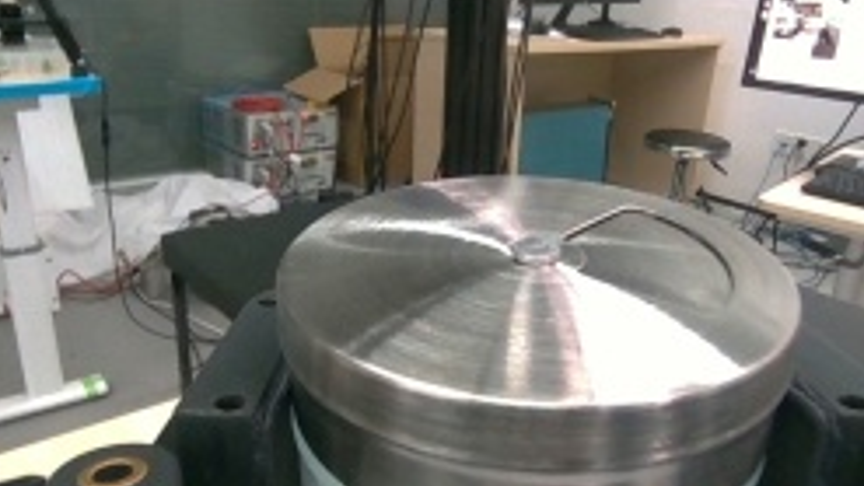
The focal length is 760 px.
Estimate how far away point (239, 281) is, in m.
0.32
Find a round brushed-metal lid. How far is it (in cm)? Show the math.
Pixel: (540, 323)
Endpoints: (288, 361), (788, 361)
Span in pixels = 788 - 288 = 500 px
Physical span ≈ 4.7 cm
Distance = focal length · physical span / span in pixels = 760 · 4.7 / 500 = 7.1 cm
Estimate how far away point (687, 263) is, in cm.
8.5
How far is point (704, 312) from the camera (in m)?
0.08
